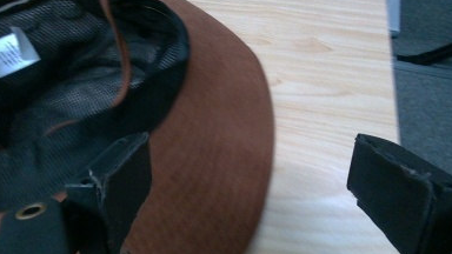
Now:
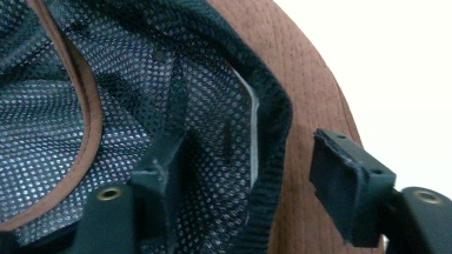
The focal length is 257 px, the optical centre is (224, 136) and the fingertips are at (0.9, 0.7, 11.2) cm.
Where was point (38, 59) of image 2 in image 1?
[103, 53]
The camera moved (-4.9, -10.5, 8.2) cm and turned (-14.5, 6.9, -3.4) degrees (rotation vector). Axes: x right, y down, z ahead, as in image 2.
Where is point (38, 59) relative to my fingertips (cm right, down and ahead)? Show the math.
Match in image 1: (103, 53)
Lens distortion: small
With the camera's turn undone = (103, 53) rotated by (14.5, -6.9, 3.4) degrees = (51, -47)
Shift in y = -47 - 59 = -106 px
Pixels from centre = -47 - 136 = -183 px
Depth = (focal length · move down - pixels from centre · move ahead) / shift = (257 · (-10.5) - (-183) · 8.2) / (-106) = (-2698.5 - (-1500.6)) / (-106) = -1197.9 / (-106) = 11.3 cm
Right of the camera = (x - centre x) · depth / focal length = (38 - 224) · 11.3 / 257 = -8.2 cm
Down from the camera = (y - centre y) · depth / focal length = (59 - 136) · 11.3 / 257 = -3.4 cm
Offset = (right, down, depth) - fingertips = (-8.2, -3.4, 11.3) - (0.9, 0.7, 11.2) = (-9.1, -4.1, 0.1) cm
Between the fingers? no
